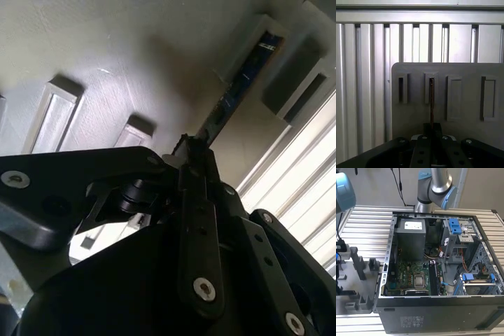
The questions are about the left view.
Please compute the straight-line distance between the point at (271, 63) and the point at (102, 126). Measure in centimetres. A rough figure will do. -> 11 cm.
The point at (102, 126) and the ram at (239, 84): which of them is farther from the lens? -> The point at (102, 126).
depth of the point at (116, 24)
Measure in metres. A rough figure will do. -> 0.15 m.
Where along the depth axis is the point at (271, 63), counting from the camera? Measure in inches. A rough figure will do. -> 6 in.
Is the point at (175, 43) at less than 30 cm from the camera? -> Yes.
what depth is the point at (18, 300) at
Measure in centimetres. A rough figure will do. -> 6 cm.
